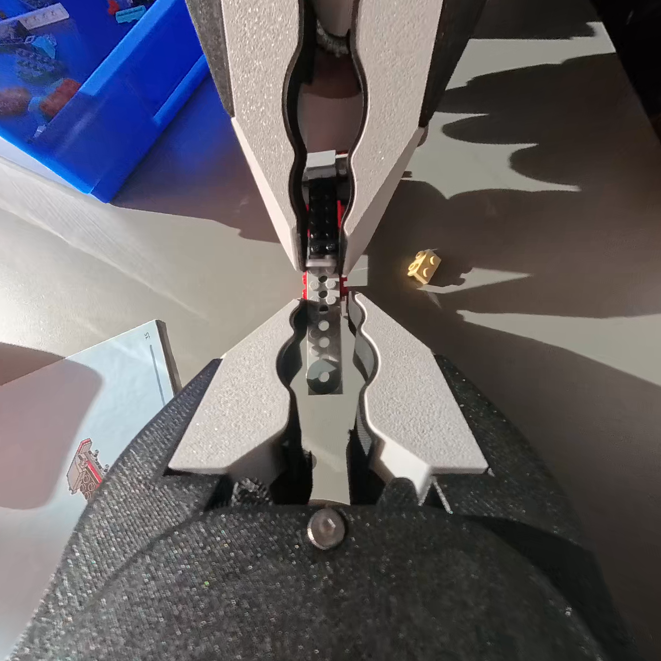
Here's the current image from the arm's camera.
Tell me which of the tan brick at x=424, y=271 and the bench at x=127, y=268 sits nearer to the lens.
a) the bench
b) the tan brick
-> b
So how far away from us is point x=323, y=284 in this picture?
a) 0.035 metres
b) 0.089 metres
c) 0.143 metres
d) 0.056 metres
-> c
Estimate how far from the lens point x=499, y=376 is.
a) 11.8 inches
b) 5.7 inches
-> b
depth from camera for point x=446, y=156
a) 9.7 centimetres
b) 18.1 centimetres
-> b
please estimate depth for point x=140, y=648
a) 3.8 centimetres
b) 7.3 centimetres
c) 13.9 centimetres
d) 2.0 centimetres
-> a
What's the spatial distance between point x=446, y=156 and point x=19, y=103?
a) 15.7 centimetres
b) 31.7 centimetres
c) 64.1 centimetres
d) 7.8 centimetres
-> b
